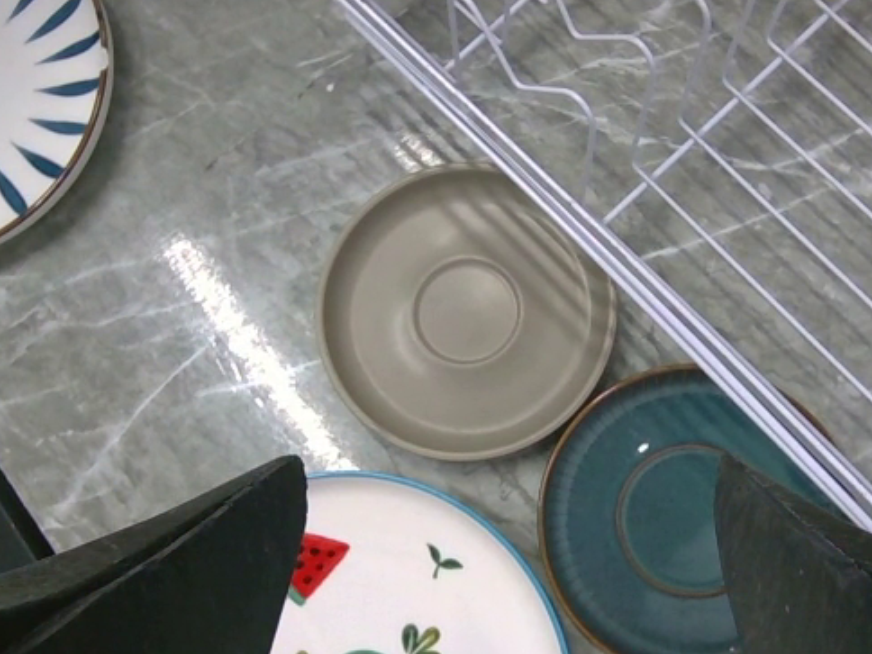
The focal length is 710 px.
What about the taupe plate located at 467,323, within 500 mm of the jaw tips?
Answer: Yes.
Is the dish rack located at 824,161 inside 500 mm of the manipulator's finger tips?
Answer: Yes.
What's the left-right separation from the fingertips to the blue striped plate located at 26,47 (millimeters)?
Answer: 271 mm to the left.
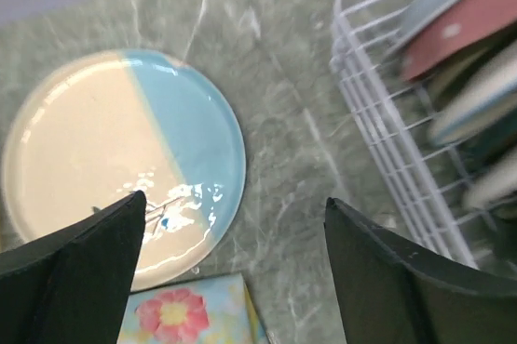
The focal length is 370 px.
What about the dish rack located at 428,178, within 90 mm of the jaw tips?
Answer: No.
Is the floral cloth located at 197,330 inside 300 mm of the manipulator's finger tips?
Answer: Yes.
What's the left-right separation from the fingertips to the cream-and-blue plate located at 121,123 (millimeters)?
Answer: 110 mm to the left.
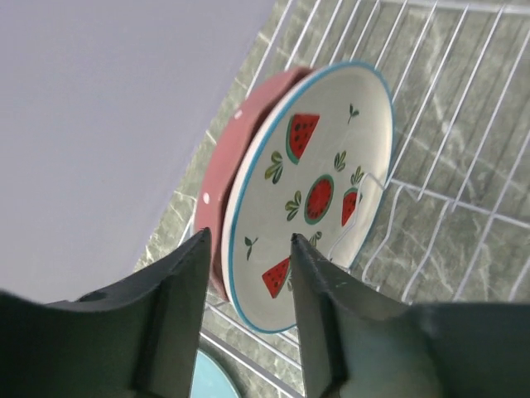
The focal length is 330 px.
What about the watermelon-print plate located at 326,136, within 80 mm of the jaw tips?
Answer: No.
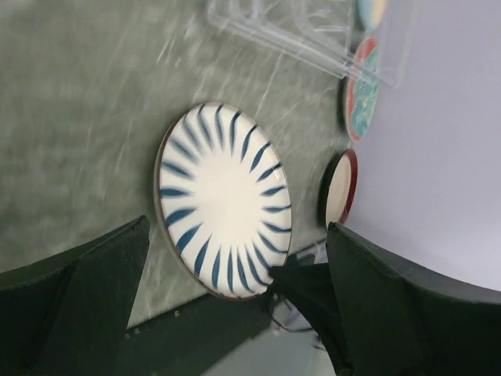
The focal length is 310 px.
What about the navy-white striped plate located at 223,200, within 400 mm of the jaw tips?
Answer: Yes.
